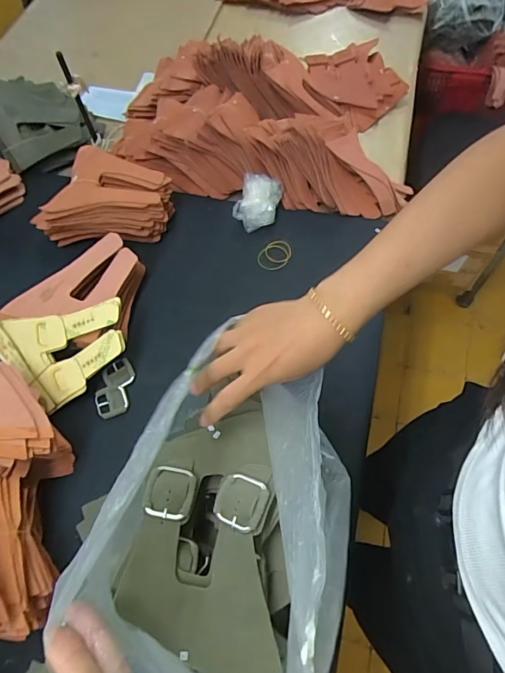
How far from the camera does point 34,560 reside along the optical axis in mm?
493

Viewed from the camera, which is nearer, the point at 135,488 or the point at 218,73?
the point at 135,488

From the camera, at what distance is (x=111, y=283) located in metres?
0.662

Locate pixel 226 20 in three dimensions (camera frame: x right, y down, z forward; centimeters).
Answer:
(-6.7, -80.5, 111.3)

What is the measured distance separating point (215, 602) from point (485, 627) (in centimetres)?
20.8

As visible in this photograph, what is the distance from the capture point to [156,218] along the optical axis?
726 millimetres

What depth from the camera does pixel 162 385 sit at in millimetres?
662

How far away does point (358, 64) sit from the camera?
910mm

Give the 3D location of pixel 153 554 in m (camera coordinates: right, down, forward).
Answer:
(-0.086, 0.189, 0.379)

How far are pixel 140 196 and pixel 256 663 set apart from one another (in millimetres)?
638

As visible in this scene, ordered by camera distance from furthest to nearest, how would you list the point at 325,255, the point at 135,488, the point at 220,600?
the point at 325,255 → the point at 220,600 → the point at 135,488

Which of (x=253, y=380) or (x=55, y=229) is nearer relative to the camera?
(x=253, y=380)

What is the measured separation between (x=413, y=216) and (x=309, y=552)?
0.271m

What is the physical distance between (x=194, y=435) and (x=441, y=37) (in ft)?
4.431

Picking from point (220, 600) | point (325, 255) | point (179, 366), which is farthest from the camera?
point (325, 255)

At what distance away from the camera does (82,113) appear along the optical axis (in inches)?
32.59

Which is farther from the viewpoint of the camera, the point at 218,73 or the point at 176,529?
the point at 218,73

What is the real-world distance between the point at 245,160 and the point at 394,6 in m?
0.682

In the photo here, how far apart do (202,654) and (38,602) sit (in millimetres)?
238

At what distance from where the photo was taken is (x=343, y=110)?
0.906 meters

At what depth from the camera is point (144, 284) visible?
726 mm

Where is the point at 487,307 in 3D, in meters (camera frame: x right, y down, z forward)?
(0.848, -0.105, 1.577)

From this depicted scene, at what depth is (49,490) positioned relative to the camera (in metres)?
0.582
